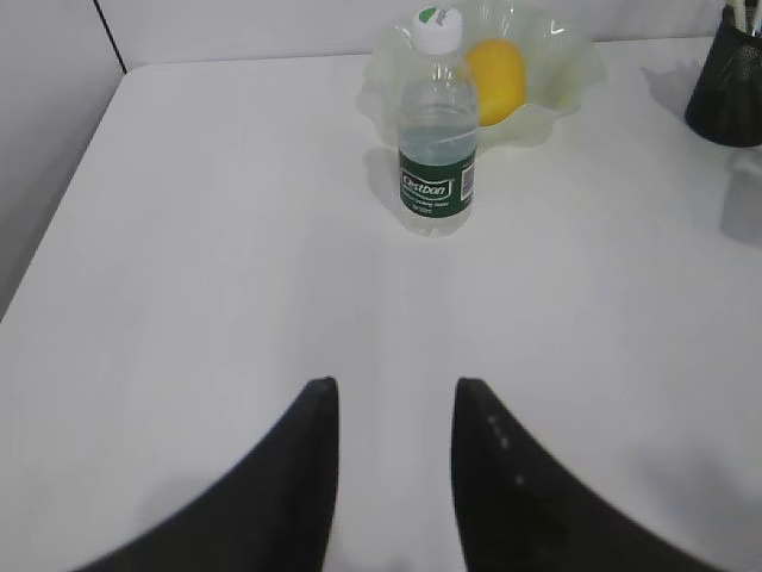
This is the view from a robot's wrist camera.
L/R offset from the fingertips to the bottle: Right 1.3 inches
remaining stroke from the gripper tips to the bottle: 12.0 inches
